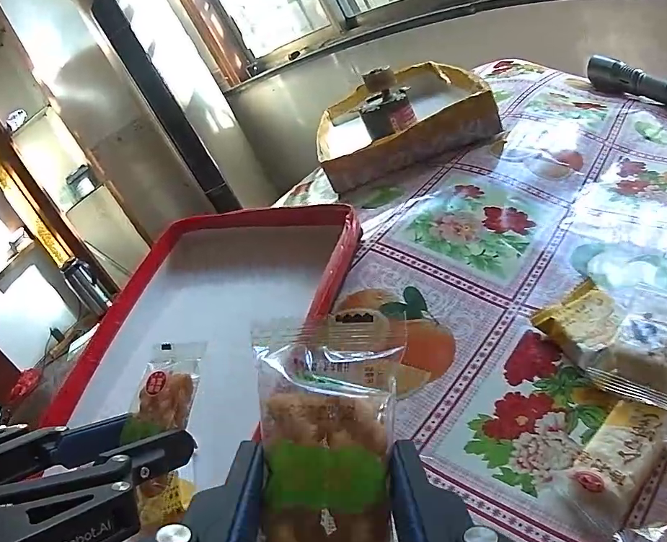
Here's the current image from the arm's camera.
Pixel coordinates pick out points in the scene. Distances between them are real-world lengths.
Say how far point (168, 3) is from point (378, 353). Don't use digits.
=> eighty-seven inches
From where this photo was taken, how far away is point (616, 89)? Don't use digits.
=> eighteen inches
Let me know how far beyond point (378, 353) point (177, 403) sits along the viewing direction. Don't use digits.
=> three inches
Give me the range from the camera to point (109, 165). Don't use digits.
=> seventy-six inches
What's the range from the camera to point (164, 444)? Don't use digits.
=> seven inches
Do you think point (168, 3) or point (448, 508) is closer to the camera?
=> point (448, 508)
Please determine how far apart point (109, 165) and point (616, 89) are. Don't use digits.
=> eighty-one inches
